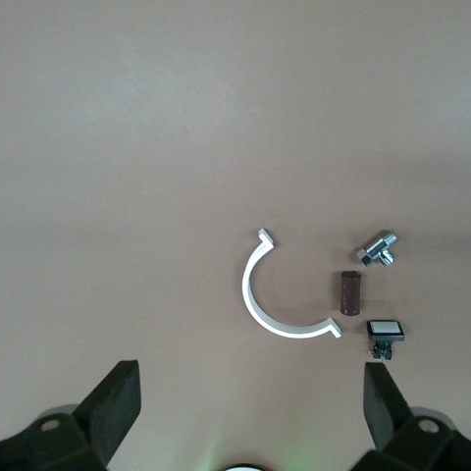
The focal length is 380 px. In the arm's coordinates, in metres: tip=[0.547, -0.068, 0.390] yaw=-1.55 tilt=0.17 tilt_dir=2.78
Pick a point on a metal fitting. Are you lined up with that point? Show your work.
Metal fitting: pixel (378, 250)
Spot straight below the gripper: (286, 214)
Error right in the image ~ 0.129 m
Error up in the image ~ -0.049 m
Image right, in the arm's axes = (cos(yaw), sin(yaw)) = (cos(-1.55), sin(-1.55)) = (0.021, -1.000)
Image up, in the arm's axes = (-sin(yaw), cos(yaw)) = (1.000, 0.021)
Move = error right * image right + error up * image up = 0.129 * (0.021, -1.000) + (-0.049) * (1.000, 0.021) = (-0.046, -0.130) m
Target = tip + move = (0.547, -0.068) + (-0.046, -0.130) = (0.501, -0.198) m
Length of the move = sqrt((-0.046)**2 + (-0.130)**2) = 0.138 m
Lined up (within 0.02 m)? 0.138 >= 0.02, so no
